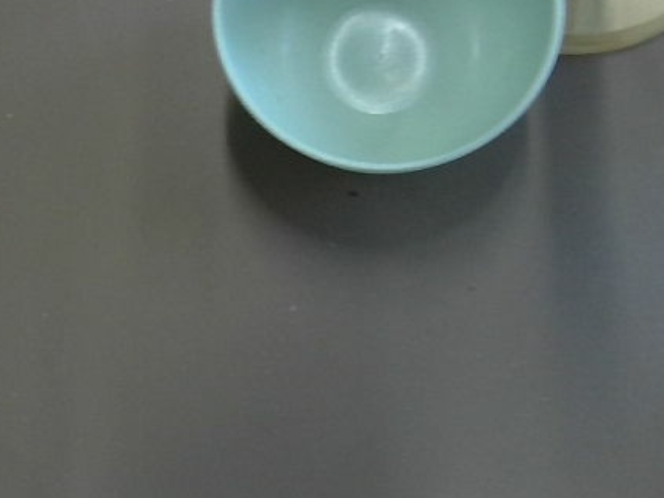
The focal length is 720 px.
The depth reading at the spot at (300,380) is 316 millimetres.
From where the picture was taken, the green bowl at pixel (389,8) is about 326 millimetres away.
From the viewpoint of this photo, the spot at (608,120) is 327 millimetres away.
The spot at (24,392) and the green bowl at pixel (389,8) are 239 millimetres apart.
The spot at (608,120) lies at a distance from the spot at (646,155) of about 22 millimetres.
